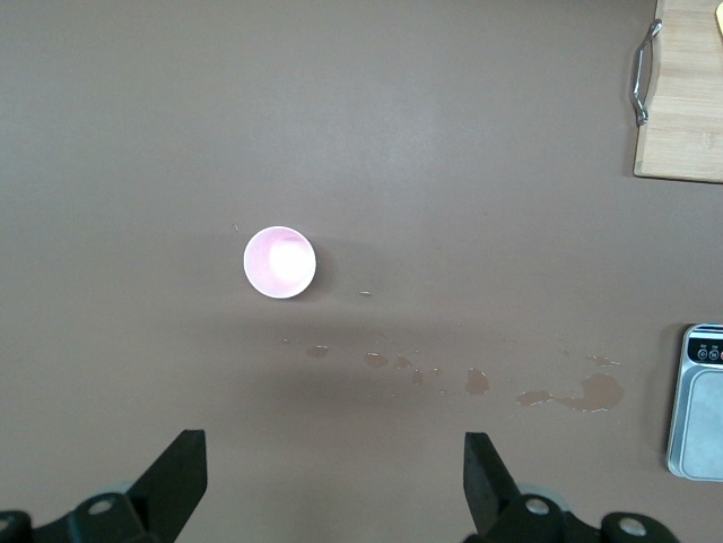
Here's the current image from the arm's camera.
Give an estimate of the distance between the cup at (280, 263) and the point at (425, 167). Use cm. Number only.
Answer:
21.2
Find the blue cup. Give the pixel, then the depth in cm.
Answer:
not visible
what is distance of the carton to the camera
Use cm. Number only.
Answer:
not found
